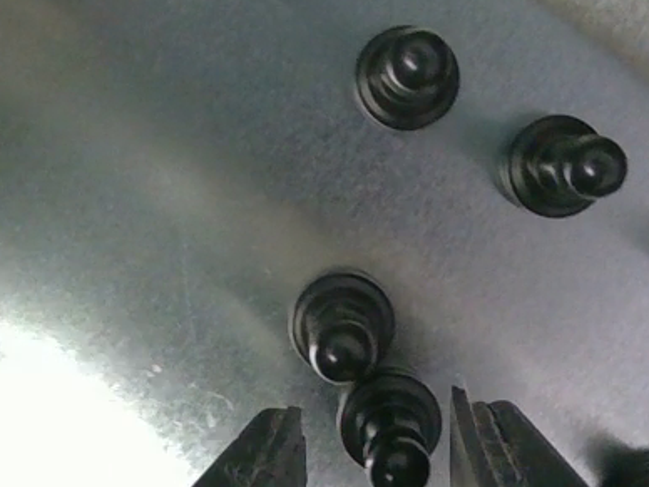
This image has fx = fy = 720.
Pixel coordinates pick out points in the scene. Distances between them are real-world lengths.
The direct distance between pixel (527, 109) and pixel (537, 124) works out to 0.6 centimeters.
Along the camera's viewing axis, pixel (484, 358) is 11.4 centimeters out.
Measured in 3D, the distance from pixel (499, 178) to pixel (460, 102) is 1.3 centimeters.
